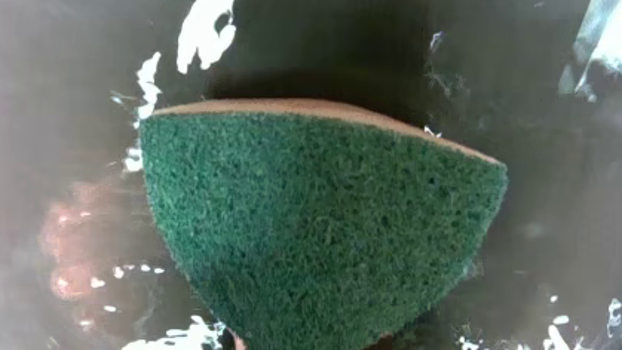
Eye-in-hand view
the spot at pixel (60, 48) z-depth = 3.8 in
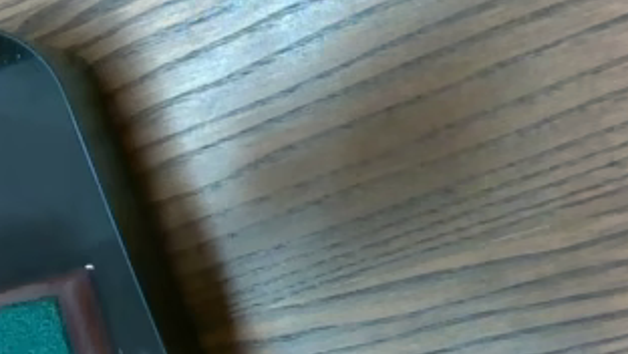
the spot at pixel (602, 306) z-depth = 8.5 in
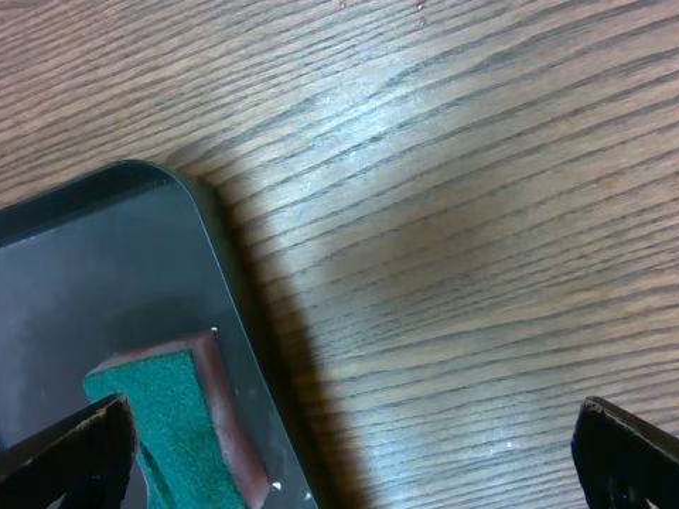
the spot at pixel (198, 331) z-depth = 8.9 in
